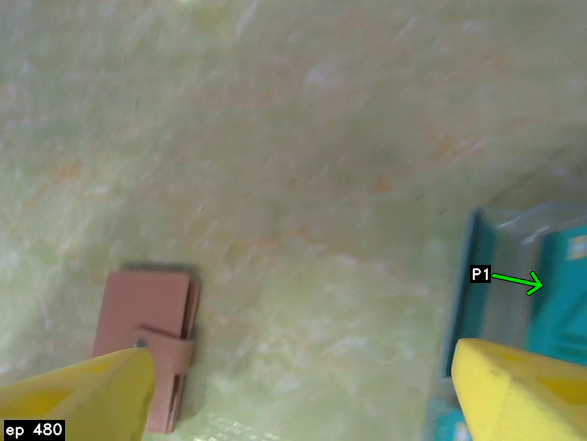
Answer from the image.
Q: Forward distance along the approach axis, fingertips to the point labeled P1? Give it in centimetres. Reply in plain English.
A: The fingertips would come level with the point labeled P1 after a forward move of 8.3 centimetres.
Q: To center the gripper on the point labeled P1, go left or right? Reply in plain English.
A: Relative to the gripper, the point labeled P1 is on the right.
